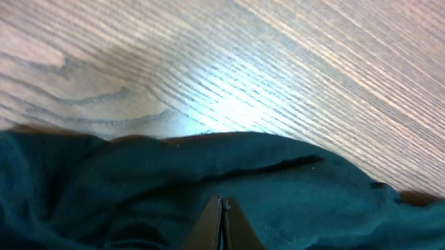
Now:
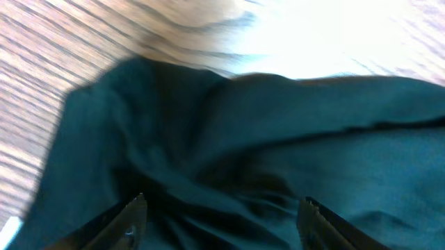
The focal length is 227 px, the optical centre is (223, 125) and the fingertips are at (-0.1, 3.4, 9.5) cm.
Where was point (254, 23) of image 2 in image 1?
[132, 96]
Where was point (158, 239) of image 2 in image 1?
out of view
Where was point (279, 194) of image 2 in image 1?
[148, 241]
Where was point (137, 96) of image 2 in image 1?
[10, 162]
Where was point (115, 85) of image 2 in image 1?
out of view
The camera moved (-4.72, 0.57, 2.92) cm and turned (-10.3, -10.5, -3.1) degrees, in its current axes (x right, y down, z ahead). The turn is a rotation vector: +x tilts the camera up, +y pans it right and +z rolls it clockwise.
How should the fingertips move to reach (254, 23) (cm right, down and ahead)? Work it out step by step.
Same point in image 1: (132, 96)
Lens distortion: small
With the camera's turn undone = (132, 96) rotated by (10.3, 10.5, 3.1) degrees = (178, 52)
Shift in x = 178 - 254 = -76 px
Pixels from centre = 178 - 223 = -45 px
Depth = (focal length * move right - pixels from centre * move ahead) / shift = (227 * (-4.72) - (-45) * 2.92) / (-76) = (-1071.44 - (-131.4)) / (-76) = -940.04 / (-76) = 12.4 cm
Right of the camera = (x - centre x) * depth / focal length = (254 - 223) * 12.4 / 227 = 1.7 cm
Down from the camera = (y - centre y) * depth / focal length = (23 - 125) * 12.4 / 227 = -5.6 cm
From the fingertips = (right, down, depth) - fingertips = (1.7, -5.6, 12.4) - (-0.1, 3.4, 9.5) = (1.8, -9.0, 2.9) cm
If I closed now, would that point be between the fingertips? no
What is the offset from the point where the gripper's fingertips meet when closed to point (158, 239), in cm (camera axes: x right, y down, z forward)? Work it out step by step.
Same point in image 1: out of view, so can't triangulate
Depth: about 12.2 cm
Right of the camera = (x - centre x) * depth / focal length = (158 - 223) * 12.2 / 227 = -3.5 cm
Down from the camera = (y - centre y) * depth / focal length = (239 - 125) * 12.2 / 227 = 6.1 cm
From the fingertips = (right, down, depth) - fingertips = (-3.5, 6.1, 12.2) - (-0.1, 3.4, 9.5) = (-3.4, 2.7, 2.7) cm
If I closed now, would that point be between the fingertips? no
